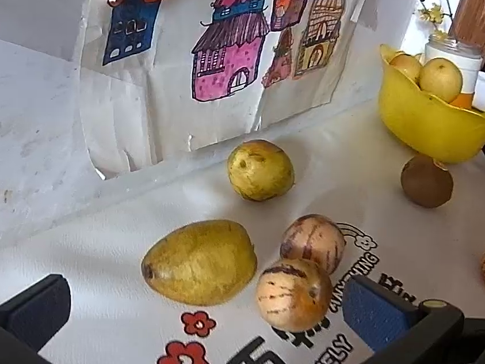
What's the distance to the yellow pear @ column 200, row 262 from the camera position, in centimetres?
24
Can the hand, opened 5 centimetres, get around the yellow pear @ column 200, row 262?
No.
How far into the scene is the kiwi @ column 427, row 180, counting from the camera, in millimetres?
413
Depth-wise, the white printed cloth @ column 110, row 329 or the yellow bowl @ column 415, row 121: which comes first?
white printed cloth
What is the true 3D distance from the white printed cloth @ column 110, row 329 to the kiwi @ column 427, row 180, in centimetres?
35
